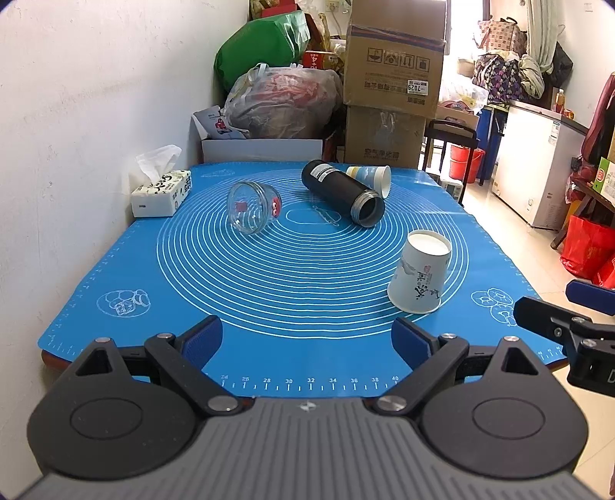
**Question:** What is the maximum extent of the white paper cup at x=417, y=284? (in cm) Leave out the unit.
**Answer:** 9.6

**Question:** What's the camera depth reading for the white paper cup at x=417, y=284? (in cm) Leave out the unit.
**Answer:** 29.3

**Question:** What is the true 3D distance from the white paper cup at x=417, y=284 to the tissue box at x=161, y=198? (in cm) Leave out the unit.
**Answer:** 44.7

